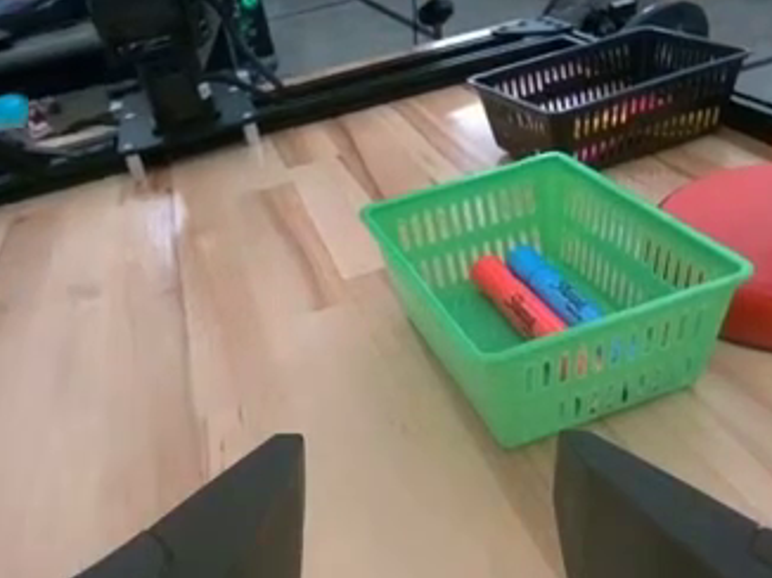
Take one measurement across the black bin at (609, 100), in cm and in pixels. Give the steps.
True size ≈ 16.7 cm
Edge pixels: (495, 134), (743, 60)
Size in the image = √((743 − 495)² + (134 − 60)²) = 259 px
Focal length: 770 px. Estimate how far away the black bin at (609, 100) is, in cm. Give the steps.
Distance = focal length × true size ÷ size in the image = 770 × 16.7 ÷ 259 = 49.6 cm
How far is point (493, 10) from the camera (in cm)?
498.7
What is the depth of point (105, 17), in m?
0.622
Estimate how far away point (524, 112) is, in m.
0.511
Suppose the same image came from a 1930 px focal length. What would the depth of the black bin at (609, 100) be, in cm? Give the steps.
Distance = focal length × true size ÷ size in the image = 1930 × 16.7 ÷ 259 = 124.4 cm
